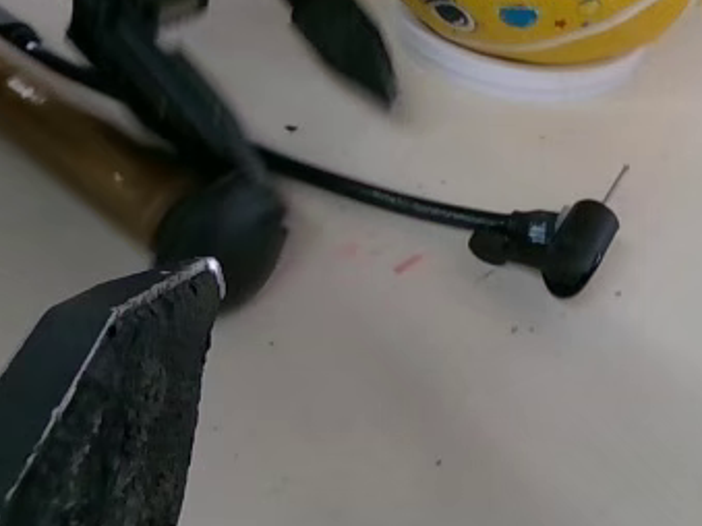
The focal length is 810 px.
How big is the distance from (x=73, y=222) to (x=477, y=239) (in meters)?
0.136

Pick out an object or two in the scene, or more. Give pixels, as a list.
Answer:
- needle [616, 181]

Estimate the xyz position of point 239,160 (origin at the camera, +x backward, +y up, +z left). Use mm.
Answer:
(-256, 32, 34)

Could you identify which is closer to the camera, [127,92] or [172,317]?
[172,317]

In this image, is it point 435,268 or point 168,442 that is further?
point 435,268

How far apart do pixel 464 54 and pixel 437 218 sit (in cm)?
9.1

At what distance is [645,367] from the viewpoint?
0.231 metres

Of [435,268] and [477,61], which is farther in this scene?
[477,61]

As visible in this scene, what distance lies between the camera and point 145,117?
273 millimetres

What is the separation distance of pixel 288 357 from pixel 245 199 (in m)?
0.048

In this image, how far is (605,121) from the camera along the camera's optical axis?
31.7cm

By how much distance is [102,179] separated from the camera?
10.52 inches

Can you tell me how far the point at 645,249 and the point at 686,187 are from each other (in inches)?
1.59

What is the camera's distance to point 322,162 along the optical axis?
300mm

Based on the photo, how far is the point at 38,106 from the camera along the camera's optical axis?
0.287 metres

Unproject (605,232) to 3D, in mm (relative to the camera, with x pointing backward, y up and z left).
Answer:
(-250, 9, -80)

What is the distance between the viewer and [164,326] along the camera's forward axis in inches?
3.36

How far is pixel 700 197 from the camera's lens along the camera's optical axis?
0.925ft
